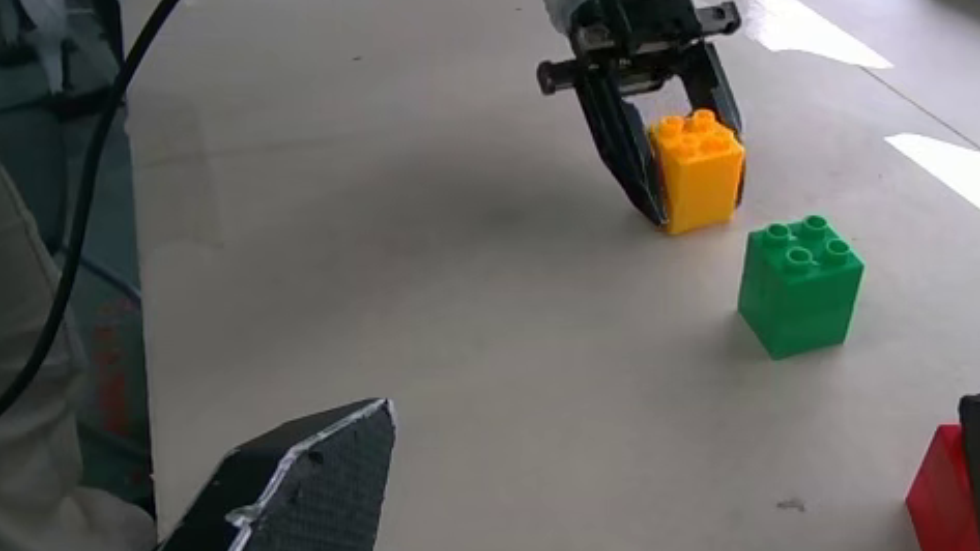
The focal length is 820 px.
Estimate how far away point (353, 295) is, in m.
0.32
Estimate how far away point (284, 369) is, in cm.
29.2
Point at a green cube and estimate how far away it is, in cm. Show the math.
Position in the image: (798, 274)
Opposite edges: (790, 355), (810, 216)
Size in the image = sqrt((810 - 790)^2 + (355 - 216)^2) = 140 px
True size ≈ 5.2 cm
Distance = focal length * true size / size in the image = 820 * 5.2 / 140 = 30.5 cm
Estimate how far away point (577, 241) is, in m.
0.35
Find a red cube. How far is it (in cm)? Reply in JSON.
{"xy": [941, 508], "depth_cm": 22.9}
